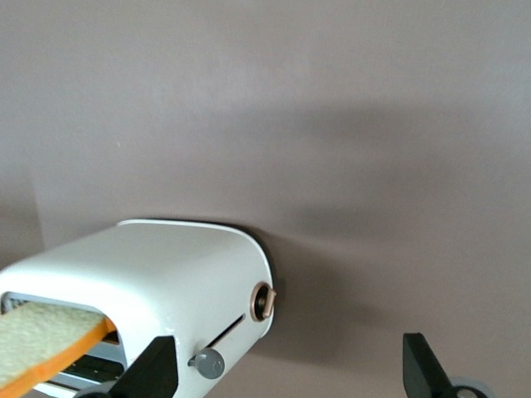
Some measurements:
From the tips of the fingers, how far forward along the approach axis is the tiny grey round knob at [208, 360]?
125 mm
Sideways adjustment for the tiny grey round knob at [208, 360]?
left by 74 mm
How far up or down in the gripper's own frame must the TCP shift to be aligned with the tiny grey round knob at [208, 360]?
down by 86 mm
